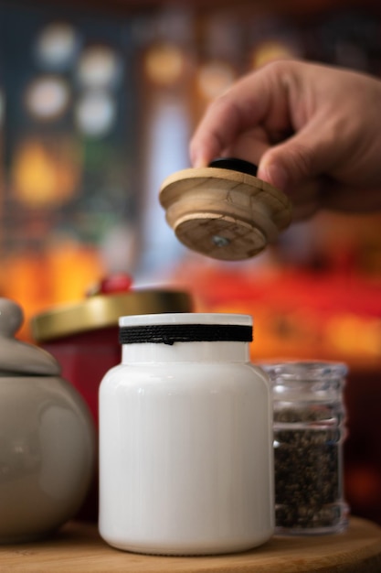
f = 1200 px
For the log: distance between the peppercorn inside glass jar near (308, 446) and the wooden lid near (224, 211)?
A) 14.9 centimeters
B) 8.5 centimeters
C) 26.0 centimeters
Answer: A
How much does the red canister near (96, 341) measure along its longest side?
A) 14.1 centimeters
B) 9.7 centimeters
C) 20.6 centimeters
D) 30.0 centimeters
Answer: A
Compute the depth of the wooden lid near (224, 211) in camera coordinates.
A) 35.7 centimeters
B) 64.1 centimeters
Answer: B
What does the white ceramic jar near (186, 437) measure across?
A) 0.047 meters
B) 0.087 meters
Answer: B
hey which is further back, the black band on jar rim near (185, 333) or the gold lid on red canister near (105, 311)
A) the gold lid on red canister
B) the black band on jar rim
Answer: A
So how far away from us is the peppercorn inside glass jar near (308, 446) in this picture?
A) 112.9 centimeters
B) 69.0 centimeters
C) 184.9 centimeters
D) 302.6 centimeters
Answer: B
